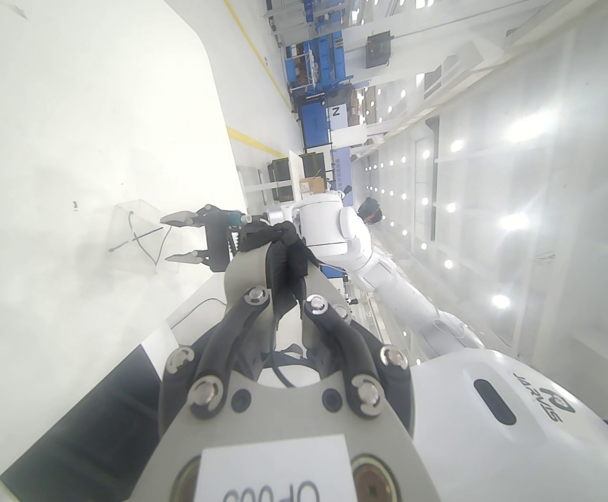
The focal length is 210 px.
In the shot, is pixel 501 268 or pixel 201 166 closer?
pixel 201 166

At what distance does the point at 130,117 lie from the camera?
0.345 meters

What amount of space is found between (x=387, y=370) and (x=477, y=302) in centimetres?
626.1

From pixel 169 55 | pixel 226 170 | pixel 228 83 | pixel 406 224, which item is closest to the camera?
pixel 169 55

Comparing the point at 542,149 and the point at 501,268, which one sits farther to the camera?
the point at 501,268

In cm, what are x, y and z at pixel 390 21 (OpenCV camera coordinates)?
(193.1, -448.2, 416.7)

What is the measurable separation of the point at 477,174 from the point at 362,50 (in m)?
3.607

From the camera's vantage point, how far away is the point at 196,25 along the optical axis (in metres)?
1.760

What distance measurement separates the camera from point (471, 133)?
14.416 ft

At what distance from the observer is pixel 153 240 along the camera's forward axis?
366 mm

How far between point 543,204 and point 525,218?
1.035ft

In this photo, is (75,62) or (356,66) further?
(356,66)

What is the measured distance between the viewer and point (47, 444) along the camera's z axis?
45.3 cm

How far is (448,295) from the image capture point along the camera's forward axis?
5287 mm

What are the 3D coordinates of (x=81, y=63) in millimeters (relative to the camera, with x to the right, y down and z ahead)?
(-280, -245, 281)

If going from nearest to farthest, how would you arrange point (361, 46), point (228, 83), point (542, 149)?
point (228, 83), point (542, 149), point (361, 46)

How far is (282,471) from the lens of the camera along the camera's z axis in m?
0.047

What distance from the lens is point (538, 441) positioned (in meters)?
0.273

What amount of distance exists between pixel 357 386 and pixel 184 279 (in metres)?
0.441

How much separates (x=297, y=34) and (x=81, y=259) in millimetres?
5823

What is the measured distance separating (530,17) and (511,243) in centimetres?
370.5

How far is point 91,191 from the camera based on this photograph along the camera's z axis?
27.9 centimetres

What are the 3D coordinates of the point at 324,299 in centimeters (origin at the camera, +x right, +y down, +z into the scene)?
(1.4, 2.3, 9.5)
